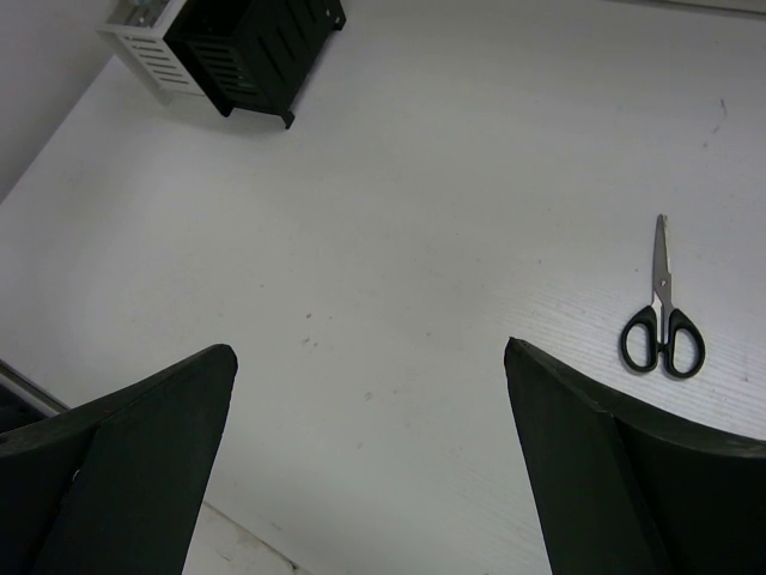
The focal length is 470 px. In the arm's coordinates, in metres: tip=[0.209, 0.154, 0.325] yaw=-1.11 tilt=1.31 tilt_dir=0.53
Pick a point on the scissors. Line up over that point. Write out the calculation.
Scissors: at (661, 338)
Going straight down, the gripper lands at: (458, 449)
Offset right in the image ≈ 0.182 m
Offset up in the image ≈ 0.085 m
Image right, in the arm's axes = (cos(yaw), sin(yaw)) = (cos(-1.11), sin(-1.11)) = (0.445, -0.896)
Image up, in the arm's axes = (-sin(yaw), cos(yaw)) = (0.896, 0.445)
Move = offset right × image right + offset up × image up = 0.182 × (0.445, -0.896) + 0.085 × (0.896, 0.445) = (0.157, -0.125) m
Goal = tip + move = (0.209, 0.154) + (0.157, -0.125) = (0.366, 0.029) m
Length of the move = √(0.157² + (-0.125)²) = 0.201 m
Already lined up (within 0.02 m)? 0.201 ≥ 0.02, so no
